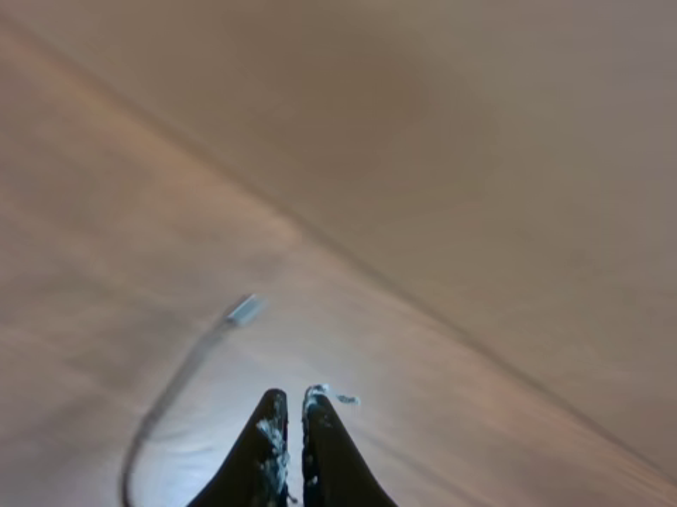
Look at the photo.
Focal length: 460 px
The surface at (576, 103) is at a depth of 0.30 meters.
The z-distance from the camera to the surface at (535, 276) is 0.44 meters.
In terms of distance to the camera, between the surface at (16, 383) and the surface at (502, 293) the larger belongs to the surface at (502, 293).
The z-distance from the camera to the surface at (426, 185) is 0.41 meters.
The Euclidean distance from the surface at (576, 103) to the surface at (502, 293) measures 0.23 meters.
